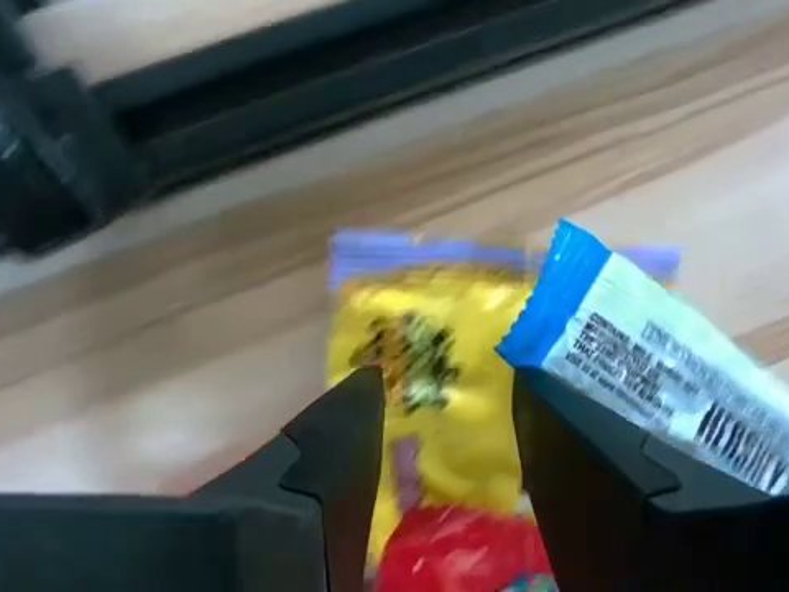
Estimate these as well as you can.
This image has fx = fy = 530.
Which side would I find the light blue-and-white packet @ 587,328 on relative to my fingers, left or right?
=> Right
